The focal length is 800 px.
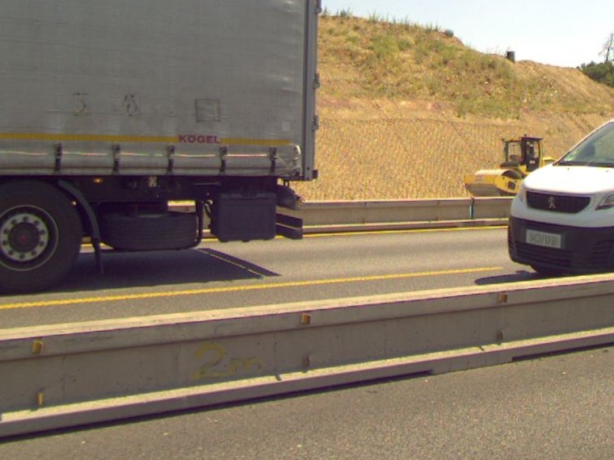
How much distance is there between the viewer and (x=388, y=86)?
53.5m

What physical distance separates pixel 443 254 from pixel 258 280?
2906 millimetres

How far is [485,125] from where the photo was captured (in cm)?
4785

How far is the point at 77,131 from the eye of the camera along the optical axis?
771cm

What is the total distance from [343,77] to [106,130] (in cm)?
266

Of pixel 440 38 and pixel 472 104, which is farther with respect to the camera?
pixel 440 38

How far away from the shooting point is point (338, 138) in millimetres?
8955

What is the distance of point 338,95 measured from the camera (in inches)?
347

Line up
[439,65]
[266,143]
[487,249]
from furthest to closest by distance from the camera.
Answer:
[439,65], [487,249], [266,143]

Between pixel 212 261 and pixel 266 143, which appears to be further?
pixel 212 261

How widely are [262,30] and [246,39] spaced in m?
0.22

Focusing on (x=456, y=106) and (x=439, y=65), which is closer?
(x=456, y=106)

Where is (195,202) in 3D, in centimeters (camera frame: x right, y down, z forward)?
(-135, -34, 982)

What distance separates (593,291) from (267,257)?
14.8ft

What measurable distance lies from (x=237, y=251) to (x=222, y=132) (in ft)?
6.68

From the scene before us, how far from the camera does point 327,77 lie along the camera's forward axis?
344 inches

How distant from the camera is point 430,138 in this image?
44.1 metres

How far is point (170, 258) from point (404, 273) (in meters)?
2.92

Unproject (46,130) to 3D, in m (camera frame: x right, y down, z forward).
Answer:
(-2.42, -0.91, 7.57)

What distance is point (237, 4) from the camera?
8211mm

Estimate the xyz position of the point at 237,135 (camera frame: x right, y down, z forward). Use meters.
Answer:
(-0.72, -0.95, 8.40)

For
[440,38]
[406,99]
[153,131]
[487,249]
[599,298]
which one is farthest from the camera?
[440,38]

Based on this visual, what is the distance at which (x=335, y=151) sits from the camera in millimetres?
8864
